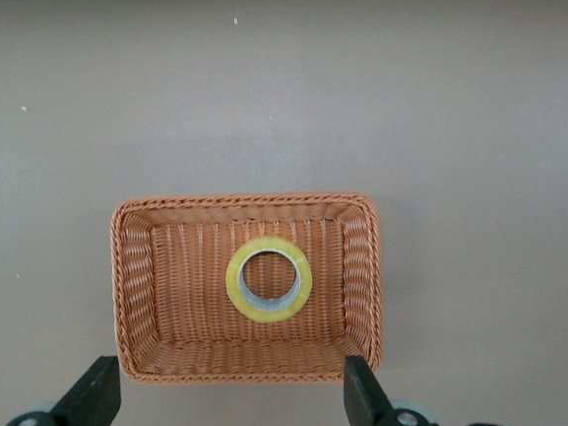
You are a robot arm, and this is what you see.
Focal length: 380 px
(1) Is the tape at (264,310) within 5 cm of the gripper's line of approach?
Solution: No
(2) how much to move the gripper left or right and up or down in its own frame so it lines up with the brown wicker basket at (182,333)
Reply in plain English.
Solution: Go 9.8 cm to the left and 13.5 cm down.
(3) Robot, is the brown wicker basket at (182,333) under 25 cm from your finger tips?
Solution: No
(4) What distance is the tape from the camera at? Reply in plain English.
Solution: Approximately 49.7 cm.
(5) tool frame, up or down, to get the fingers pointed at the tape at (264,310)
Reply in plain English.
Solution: In the end effector's frame, pointing straight at the tape at (264,310) requires the gripper to move down.
